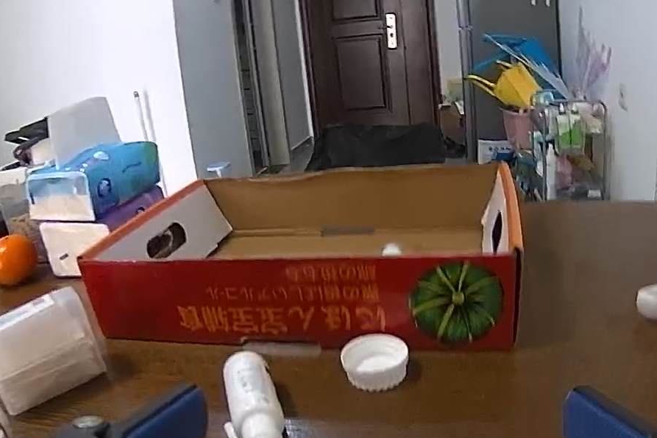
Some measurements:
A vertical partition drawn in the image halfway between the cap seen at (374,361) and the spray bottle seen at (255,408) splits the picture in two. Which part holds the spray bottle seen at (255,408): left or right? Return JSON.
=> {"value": "left"}
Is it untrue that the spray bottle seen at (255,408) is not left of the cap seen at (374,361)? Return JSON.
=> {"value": "yes"}
